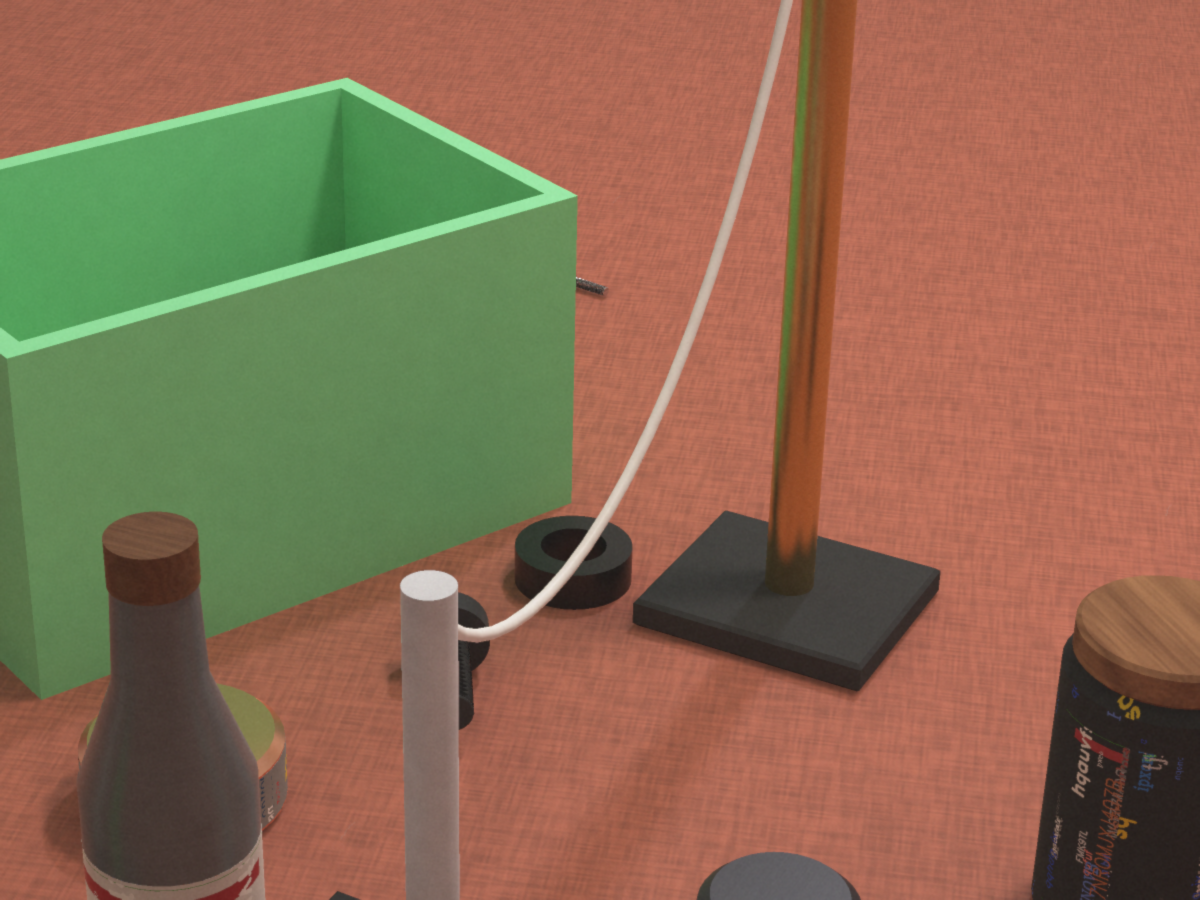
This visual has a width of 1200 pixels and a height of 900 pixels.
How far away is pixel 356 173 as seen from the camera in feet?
4.370

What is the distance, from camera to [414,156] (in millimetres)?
1282

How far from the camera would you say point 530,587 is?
119.2 centimetres

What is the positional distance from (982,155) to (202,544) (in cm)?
77.2

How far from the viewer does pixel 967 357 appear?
4.717 feet

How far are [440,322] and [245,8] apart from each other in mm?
857

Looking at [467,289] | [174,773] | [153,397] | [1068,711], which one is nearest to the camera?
[174,773]

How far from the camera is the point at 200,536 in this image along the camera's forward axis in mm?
1133

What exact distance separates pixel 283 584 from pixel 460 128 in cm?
63.4

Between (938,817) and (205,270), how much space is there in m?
0.502

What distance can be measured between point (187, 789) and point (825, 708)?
0.392 metres

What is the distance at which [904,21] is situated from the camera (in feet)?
6.442

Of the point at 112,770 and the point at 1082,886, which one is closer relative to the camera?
the point at 112,770

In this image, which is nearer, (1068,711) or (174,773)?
(174,773)

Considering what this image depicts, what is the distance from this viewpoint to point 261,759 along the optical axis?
1017mm

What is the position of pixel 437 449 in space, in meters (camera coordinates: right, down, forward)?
(-0.079, 0.000, 1.204)

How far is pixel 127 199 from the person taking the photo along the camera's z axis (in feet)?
4.142

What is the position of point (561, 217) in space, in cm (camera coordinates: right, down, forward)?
(-1.8, -11.2, 119.6)

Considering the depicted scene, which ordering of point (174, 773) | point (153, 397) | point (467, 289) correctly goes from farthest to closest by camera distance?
1. point (467, 289)
2. point (153, 397)
3. point (174, 773)

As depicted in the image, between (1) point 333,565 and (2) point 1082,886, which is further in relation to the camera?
(1) point 333,565

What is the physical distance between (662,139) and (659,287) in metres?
0.245

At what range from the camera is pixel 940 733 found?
1.105m

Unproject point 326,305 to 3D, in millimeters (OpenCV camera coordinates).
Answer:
(-124, -65, 1126)
